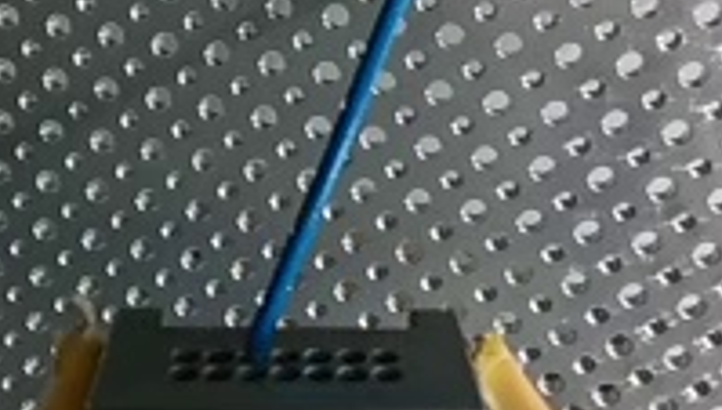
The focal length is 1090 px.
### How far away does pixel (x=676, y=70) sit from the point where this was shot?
37.4 centimeters or so.

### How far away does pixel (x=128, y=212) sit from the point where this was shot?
41.0 centimeters or so.

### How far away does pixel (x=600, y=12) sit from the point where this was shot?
37.1 centimeters or so.

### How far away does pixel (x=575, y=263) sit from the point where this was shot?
39.7 centimeters or so.

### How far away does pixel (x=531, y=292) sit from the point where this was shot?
40.2 centimeters or so.

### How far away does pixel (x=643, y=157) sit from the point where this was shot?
38.7 centimeters or so.

